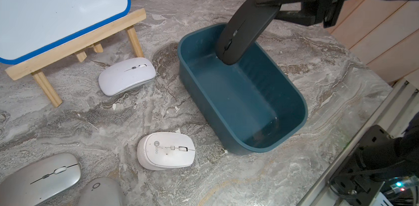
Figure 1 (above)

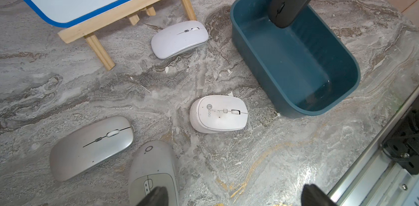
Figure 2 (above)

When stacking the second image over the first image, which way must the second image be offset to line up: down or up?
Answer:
down
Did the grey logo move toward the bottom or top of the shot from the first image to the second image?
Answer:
top
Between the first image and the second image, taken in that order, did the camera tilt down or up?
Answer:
down
